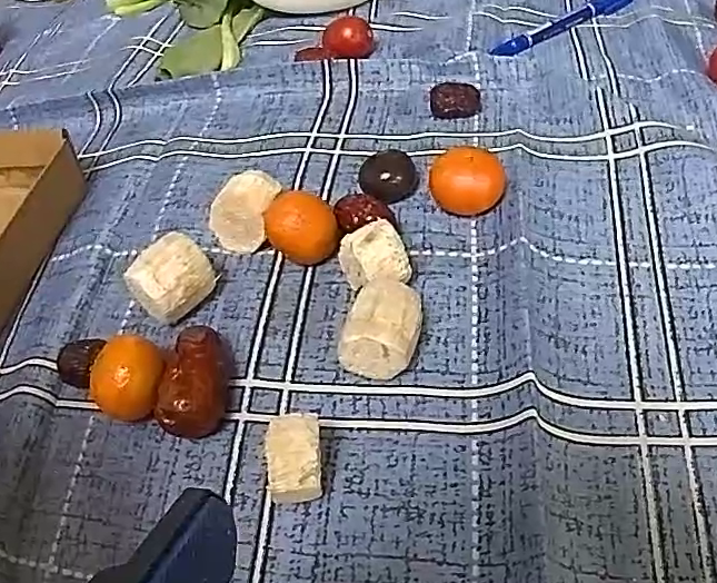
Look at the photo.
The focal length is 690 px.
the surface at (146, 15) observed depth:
52cm
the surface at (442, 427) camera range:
24cm
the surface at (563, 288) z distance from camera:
27cm
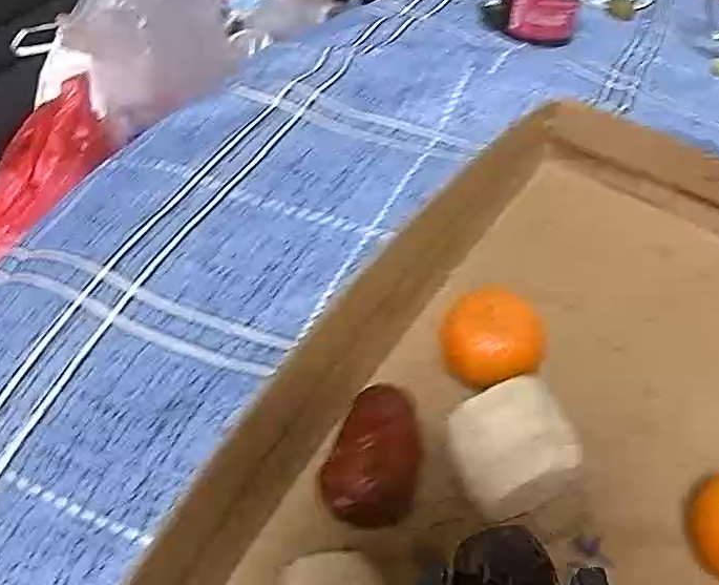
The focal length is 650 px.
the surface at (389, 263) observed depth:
22cm
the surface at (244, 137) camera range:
32cm
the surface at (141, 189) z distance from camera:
29cm
